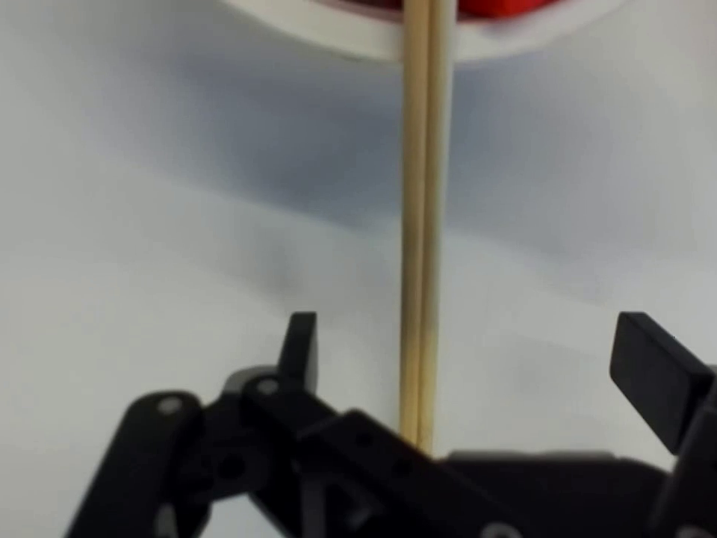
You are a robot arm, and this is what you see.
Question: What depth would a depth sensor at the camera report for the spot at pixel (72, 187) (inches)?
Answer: 6.4

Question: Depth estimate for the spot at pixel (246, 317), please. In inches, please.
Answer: 6.8

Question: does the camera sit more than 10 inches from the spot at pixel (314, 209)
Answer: No.

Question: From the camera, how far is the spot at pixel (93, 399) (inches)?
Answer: 6.8

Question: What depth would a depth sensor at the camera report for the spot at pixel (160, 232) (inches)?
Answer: 6.6

